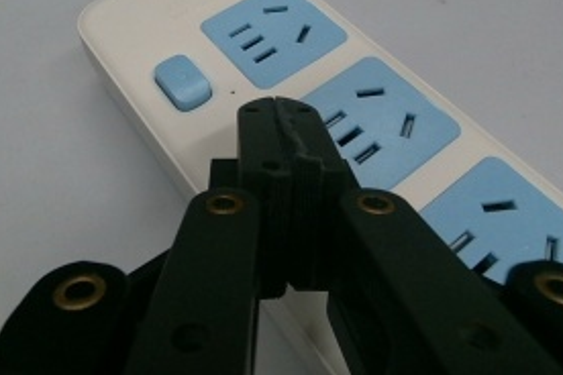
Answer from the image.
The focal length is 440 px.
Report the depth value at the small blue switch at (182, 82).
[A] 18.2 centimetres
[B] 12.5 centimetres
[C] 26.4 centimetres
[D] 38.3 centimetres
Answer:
[B] 12.5 centimetres
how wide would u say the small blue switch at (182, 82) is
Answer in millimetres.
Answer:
12 millimetres
